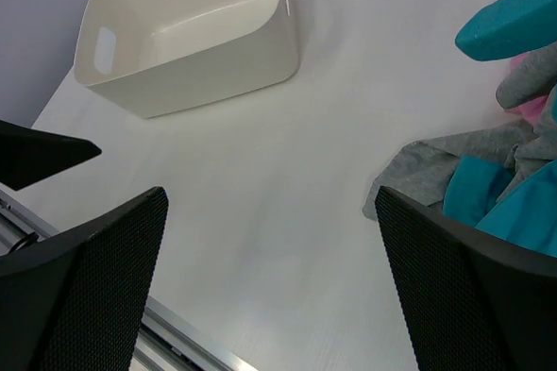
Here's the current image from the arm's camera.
How far ahead of the fingertips is the teal cloth seen at (531,217), measured along the gripper's pointing direction?
a) 0.112 m
b) 0.030 m
c) 0.058 m
=> c
In this wrist-cam shot, is the teal cloth seen at (531,217) on the left or the right side of the fingers?
a) right
b) left
=> a
